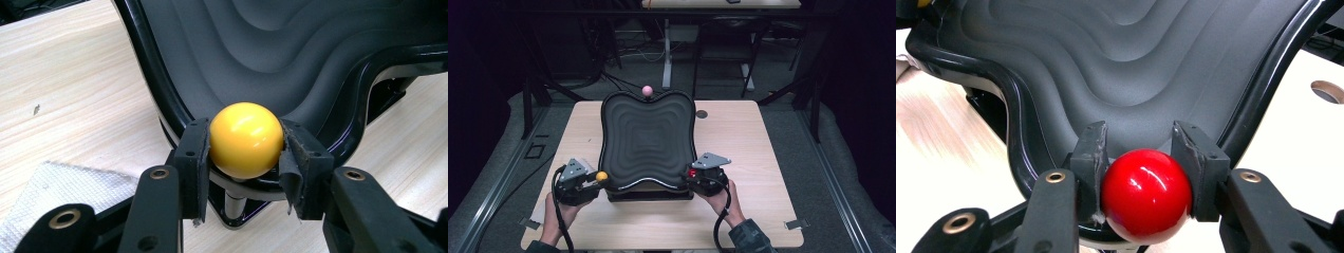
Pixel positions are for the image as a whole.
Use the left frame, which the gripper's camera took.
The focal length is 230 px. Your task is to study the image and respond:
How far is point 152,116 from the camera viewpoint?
0.27m

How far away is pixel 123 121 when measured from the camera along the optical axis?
0.26 metres

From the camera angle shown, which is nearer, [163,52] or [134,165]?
[163,52]

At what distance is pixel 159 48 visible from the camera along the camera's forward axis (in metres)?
0.12

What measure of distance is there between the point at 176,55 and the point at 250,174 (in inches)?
3.20

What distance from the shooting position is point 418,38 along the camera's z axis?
0.18 metres

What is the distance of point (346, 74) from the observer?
0.472 feet

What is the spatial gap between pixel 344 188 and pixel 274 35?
131 millimetres

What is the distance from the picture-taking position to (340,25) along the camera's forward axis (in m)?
0.17

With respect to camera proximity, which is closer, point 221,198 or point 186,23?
point 186,23

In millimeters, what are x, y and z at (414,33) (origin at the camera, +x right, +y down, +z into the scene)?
(156, -75, 184)

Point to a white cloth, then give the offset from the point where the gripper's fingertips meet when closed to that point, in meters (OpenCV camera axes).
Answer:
(58, 194), offset (-0.167, 0.059, 0.104)

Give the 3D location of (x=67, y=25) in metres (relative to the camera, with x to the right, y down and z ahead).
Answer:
(-0.252, -0.163, 0.368)

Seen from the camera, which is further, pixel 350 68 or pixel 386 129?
pixel 386 129

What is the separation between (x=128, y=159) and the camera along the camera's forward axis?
0.24 meters

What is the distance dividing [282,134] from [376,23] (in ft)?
0.51

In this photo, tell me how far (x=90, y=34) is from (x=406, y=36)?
401mm

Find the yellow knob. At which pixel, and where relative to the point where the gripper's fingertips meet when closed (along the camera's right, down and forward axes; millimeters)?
(245,139), offset (-2, -2, -26)

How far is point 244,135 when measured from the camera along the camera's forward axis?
8.7 cm
